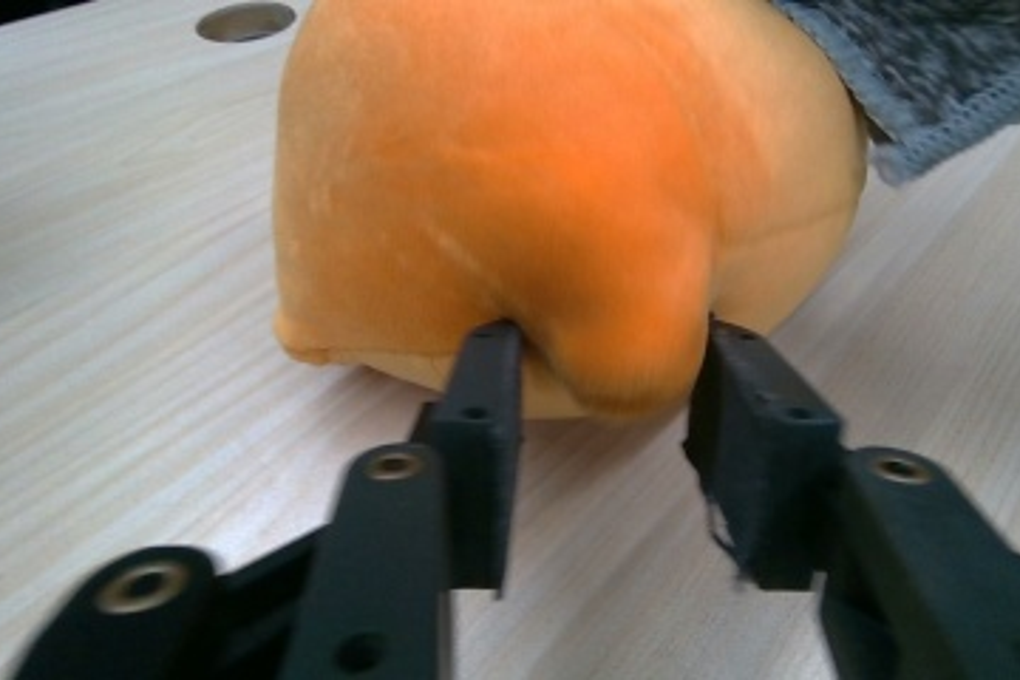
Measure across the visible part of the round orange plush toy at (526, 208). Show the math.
Real span ≈ 12.7 cm
Opposite edges: (276, 208), (854, 208)
Span in the image = 854 - 276 = 578 px
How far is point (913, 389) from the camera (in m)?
0.171
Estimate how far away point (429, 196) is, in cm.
10.9
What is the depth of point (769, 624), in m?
0.131
